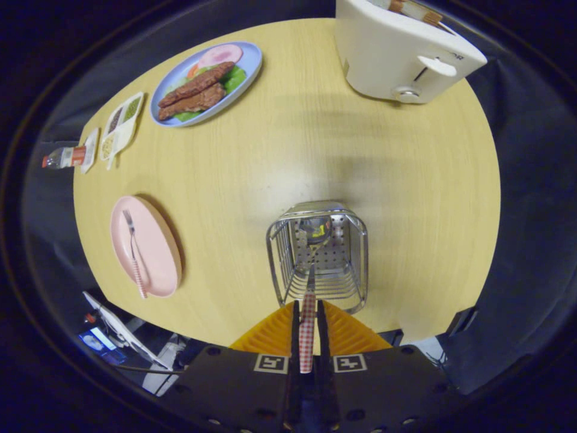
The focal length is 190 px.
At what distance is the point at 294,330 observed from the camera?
0.094m

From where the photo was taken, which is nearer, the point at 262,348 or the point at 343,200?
the point at 262,348

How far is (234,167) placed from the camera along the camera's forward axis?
0.805 ft

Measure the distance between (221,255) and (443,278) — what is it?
0.352 m

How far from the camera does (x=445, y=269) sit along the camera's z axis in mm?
214

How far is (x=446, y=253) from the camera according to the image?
21.1 centimetres

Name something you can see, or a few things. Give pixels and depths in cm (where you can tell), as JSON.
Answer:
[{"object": "wooden table", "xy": [305, 144], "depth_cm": 22.4}, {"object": "pink plate", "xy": [151, 243], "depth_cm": 28.7}, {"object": "wire cutlery holder", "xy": [318, 255]}, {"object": "spoon", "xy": [309, 300]}]

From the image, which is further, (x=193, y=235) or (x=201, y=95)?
(x=193, y=235)

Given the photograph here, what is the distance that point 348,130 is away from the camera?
21.0cm

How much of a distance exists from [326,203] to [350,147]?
0.088 metres

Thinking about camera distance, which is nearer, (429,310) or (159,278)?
(429,310)

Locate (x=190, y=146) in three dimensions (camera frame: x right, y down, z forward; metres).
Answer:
(-0.153, -0.122, 0.249)

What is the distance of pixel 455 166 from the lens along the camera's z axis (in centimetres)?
18.6

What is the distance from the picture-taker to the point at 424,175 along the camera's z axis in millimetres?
201

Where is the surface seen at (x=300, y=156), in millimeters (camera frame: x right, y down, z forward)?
(14, -84, 228)

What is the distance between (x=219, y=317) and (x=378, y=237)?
31.9 centimetres

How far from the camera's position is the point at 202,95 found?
0.637ft

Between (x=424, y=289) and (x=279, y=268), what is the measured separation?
0.232 metres
